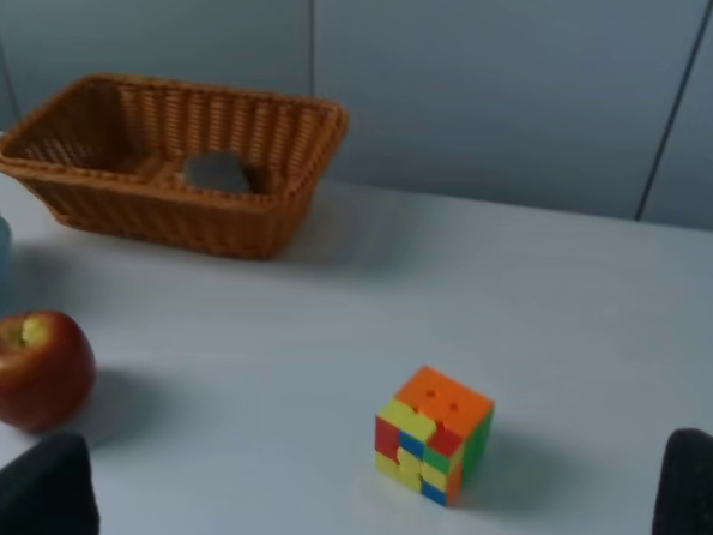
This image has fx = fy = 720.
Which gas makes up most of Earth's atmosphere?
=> Nitrogen makes up most of Earth's atmosphere.
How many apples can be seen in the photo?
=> There is one apple.
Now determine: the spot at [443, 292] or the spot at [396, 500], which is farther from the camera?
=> the spot at [443, 292]
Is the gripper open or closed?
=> It is open.
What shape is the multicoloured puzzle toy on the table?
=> It is a cube.
